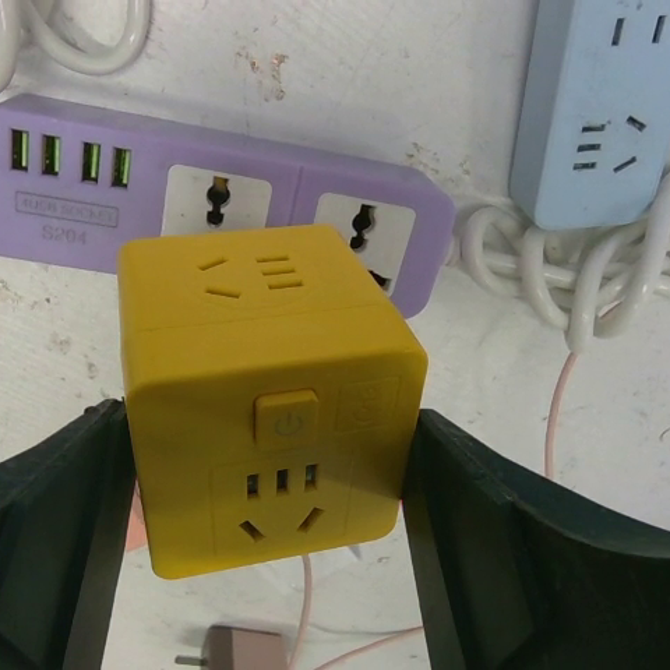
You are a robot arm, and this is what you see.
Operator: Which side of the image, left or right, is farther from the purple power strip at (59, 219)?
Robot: Right
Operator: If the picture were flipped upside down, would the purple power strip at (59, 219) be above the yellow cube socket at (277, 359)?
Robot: No
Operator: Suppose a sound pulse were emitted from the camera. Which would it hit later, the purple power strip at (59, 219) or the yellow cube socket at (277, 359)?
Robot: The purple power strip
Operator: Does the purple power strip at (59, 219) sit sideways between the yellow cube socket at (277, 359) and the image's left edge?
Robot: Yes
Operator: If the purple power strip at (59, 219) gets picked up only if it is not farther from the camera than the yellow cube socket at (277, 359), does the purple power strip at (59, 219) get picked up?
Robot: No
